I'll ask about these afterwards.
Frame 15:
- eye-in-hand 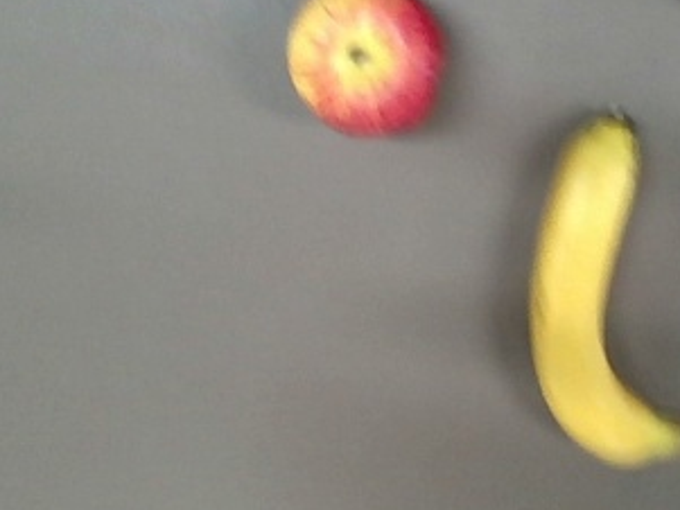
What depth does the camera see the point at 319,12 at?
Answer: 38.5 centimeters
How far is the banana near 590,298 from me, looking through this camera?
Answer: 42.6 centimeters
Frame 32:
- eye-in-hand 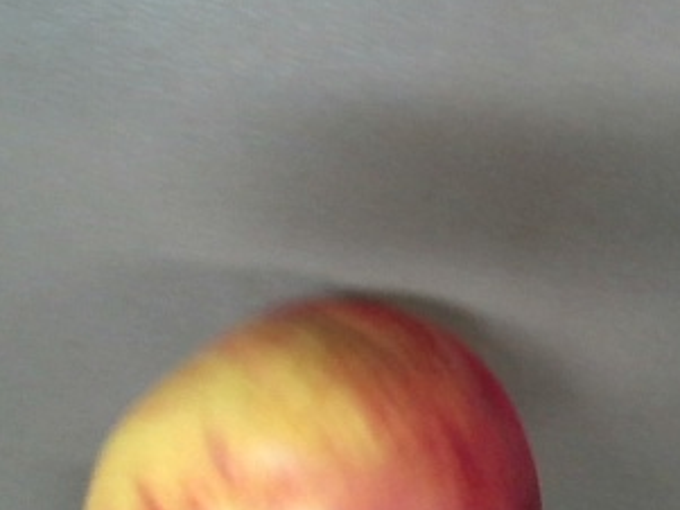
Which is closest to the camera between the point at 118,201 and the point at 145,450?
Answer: the point at 145,450
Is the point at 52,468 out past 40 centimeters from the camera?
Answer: no
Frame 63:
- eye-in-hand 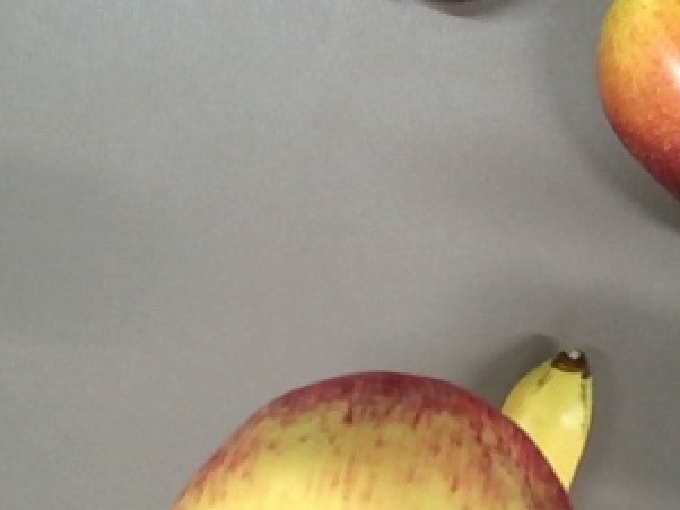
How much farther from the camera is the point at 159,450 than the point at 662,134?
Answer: 10.5 centimeters
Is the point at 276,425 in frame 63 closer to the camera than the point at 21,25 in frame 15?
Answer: yes
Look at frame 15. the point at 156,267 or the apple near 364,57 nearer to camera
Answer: the apple near 364,57
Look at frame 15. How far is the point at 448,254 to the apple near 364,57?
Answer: 12.8 centimeters
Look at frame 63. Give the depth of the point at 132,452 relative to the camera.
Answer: 40.9 centimeters
